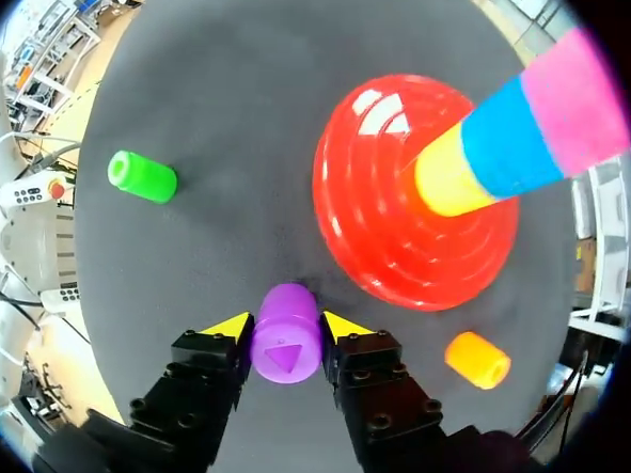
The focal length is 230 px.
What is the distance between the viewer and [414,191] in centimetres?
12.4

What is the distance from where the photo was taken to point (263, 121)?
0.149m

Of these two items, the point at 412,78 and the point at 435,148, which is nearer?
the point at 435,148

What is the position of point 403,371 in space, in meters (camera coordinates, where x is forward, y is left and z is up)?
(0.066, -0.032, -0.047)

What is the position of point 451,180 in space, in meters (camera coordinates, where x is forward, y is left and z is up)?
(0.093, -0.066, 0.026)

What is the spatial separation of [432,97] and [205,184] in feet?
0.596

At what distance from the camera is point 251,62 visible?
0.150 meters

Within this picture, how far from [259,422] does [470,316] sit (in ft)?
0.650

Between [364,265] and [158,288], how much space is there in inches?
6.11

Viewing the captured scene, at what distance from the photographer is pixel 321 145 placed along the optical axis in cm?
12.8

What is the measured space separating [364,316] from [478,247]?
0.093 m

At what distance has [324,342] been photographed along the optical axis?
0.303 ft

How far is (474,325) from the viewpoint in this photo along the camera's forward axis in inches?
5.75

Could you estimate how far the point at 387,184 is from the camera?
0.124 m

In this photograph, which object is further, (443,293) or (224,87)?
(224,87)

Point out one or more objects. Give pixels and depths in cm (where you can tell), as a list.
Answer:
- orange cylinder [477, 360]
- purple cylinder [286, 345]: 8.0 cm
- green cylinder [143, 176]: 11.2 cm

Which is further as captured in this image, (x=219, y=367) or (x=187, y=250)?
(x=187, y=250)

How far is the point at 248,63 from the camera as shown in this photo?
15.0cm
